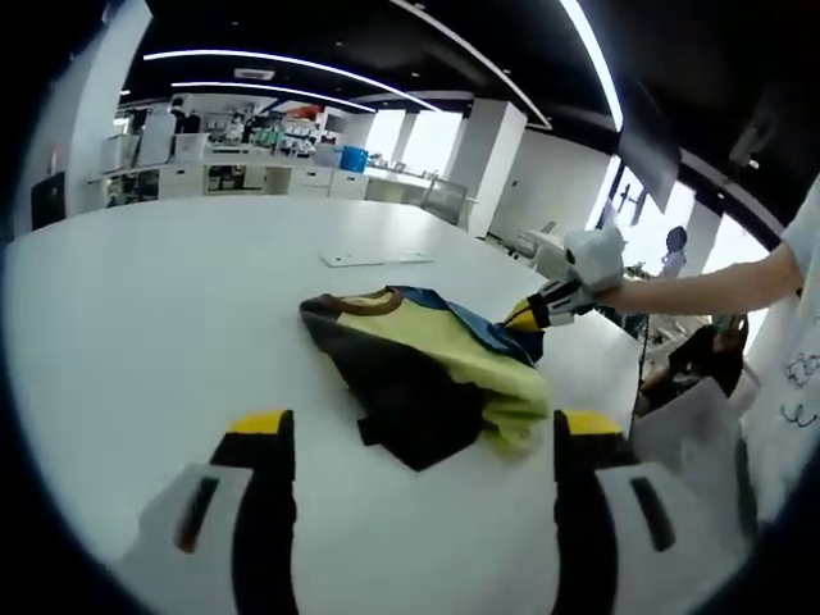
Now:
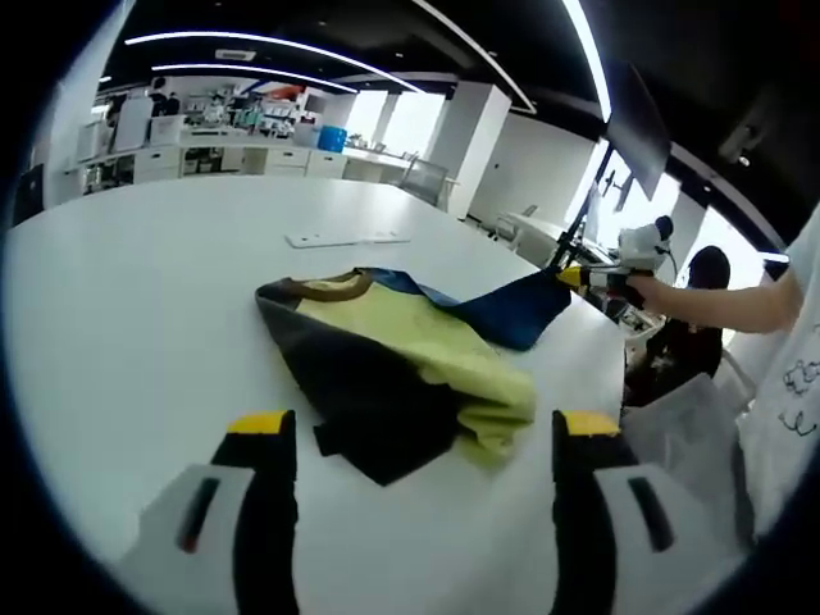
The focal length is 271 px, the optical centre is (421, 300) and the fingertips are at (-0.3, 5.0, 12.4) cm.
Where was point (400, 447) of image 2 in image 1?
[432, 439]
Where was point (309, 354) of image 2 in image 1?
[353, 358]
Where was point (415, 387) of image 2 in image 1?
[446, 386]
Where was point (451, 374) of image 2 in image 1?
[476, 375]
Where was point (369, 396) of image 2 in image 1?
[406, 394]
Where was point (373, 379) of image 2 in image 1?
[410, 379]
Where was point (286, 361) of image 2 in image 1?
[336, 365]
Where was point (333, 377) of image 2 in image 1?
[376, 377]
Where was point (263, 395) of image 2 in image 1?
[306, 395]
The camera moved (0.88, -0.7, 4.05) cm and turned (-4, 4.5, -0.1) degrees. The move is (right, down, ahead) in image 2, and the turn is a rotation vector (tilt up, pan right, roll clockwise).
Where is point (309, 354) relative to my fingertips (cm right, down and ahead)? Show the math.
Match in image 1: (353, 358)
Lens distortion: too large to triangulate
Depth by eye ≈ 20.7 cm
Right of the camera ≈ -9.3 cm
Down from the camera ≈ 4.4 cm
From the fingertips = (right, down, depth) − fingertips = (-9.3, 4.4, 20.7) − (-0.3, 5.0, 12.4) = (-9.0, -0.6, 8.3) cm
Between the fingers? no
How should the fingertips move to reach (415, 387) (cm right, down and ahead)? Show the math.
Match in image 1: (446, 386)
Lens distortion: small
Without the rotation = (446, 386) rotated by (4, -4.5, 0.1) degrees = (424, 365)
Shift in y = 365 − 387 = -22 px
Pixels from centre = 365 − 300 = 65 px
Depth = (focal length × move down − pixels from centre × move ahead) ÷ shift = (271 × (-0.7) − 65 × 4.05) ÷ (-22) = (-189.7 − 263.25) ÷ (-22) = -452.95 ÷ (-22) = 20.6 cm
Right of the camera ≈ -0.5 cm
Down from the camera ≈ 6.9 cm
From the fingertips = (right, down, depth) − fingertips = (-0.5, 6.9, 20.6) − (-0.3, 5.0, 12.4) = (-0.2, 1.9, 8.2) cm
Between the fingers? no
